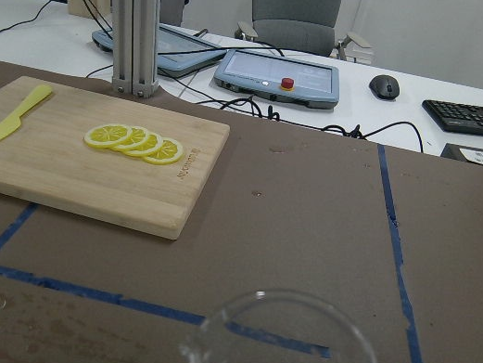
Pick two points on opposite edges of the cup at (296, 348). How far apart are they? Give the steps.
Real size ~ 16.5 cm
Edges: (182, 348), (371, 348)
Size in pixels = 371 - 182 = 189 px
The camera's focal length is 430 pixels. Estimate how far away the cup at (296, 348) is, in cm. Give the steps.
Distance from the camera = focal length * real size / size in pixels = 430 * 16.5 / 189 = 37.5 cm
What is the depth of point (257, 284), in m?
0.416
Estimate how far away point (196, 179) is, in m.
0.507
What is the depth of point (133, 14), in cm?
60.9
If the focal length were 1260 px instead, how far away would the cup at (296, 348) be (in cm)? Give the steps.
Distance from the camera = focal length * real size / size in pixels = 1260 * 16.5 / 189 = 110.0 cm
